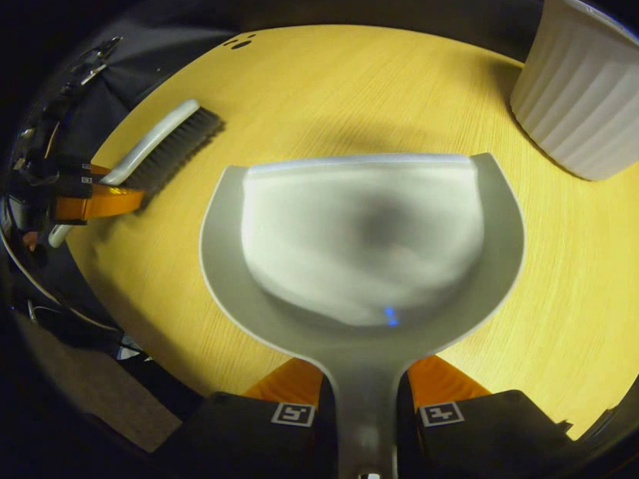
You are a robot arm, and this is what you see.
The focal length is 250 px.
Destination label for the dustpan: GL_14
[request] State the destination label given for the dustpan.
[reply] GL_14
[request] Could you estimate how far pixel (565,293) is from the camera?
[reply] 5.6 inches
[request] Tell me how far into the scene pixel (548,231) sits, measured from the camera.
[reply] 6.4 inches
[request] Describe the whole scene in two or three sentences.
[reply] A close wide-angle view looks down on a round, light yellow wooden tabletop. A pale grey dustpan is held in the middle by a gripper with orange fingers, while a dark-bristled brush with a light handle is at the left beside another orange and black device. A white ribbed container stands at the upper right, and the area around the table is dark.
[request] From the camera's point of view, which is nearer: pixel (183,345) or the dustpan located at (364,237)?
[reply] The dustpan located at (364,237)
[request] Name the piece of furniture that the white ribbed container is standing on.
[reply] A yellow wooden table
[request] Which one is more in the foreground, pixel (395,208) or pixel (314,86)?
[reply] Pixel (395,208)
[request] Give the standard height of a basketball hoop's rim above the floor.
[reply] 10 feet (about 3.05 m)
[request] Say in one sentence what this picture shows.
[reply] A gripper holds a pale dustpan over a round yellow wooden table, with a brush and a white ribbed container nearby.
